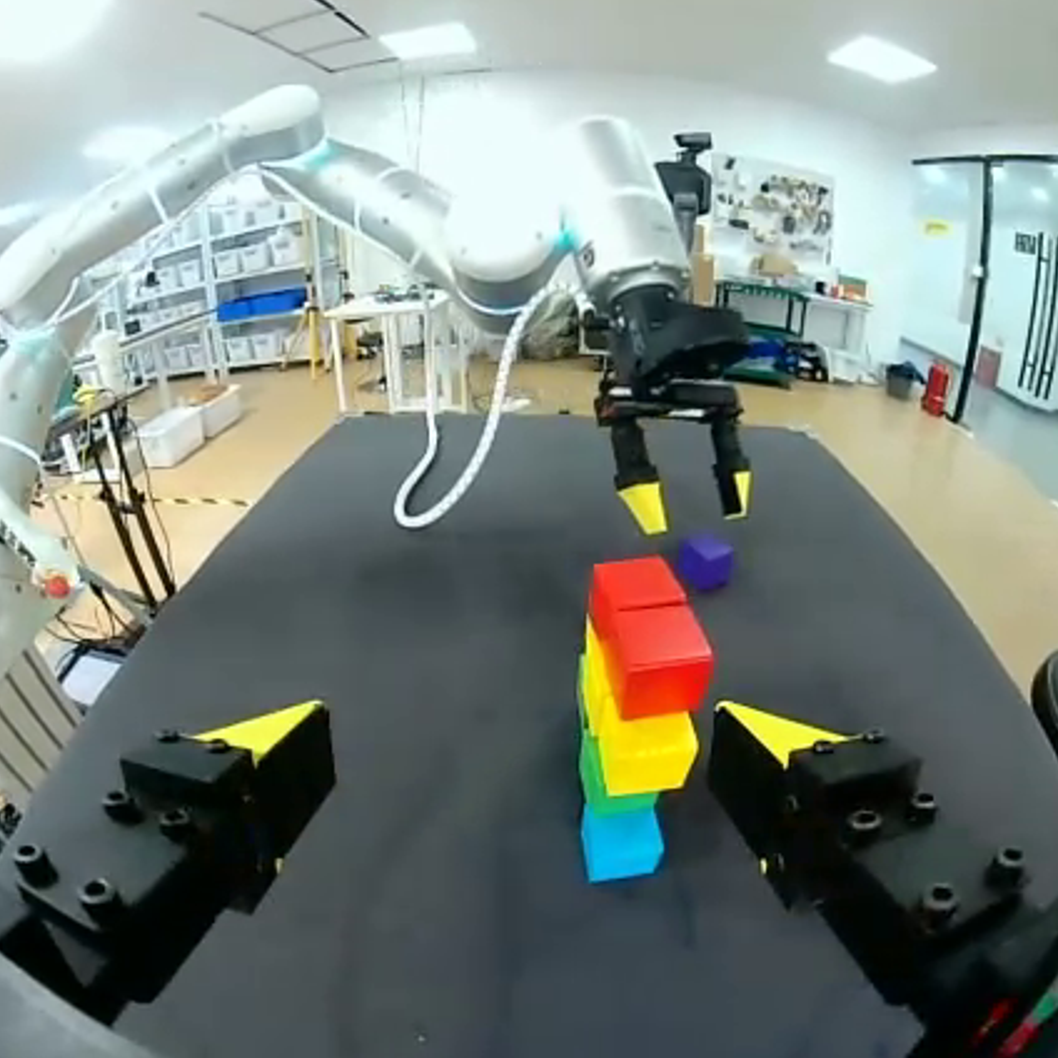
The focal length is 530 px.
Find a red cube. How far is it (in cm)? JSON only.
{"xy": [660, 655], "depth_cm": 17.3}
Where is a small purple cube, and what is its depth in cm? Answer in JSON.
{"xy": [704, 555], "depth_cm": 37.8}
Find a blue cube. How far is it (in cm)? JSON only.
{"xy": [620, 842], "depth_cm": 19.3}
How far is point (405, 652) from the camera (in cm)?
33.1
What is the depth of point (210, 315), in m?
3.205
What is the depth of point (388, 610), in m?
0.367
